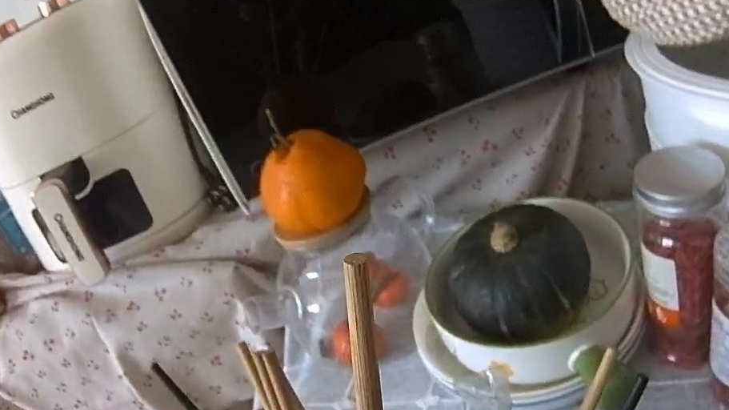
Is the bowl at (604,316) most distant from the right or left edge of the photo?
left
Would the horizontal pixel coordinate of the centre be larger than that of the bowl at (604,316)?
no
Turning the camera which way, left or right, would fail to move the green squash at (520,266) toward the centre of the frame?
left
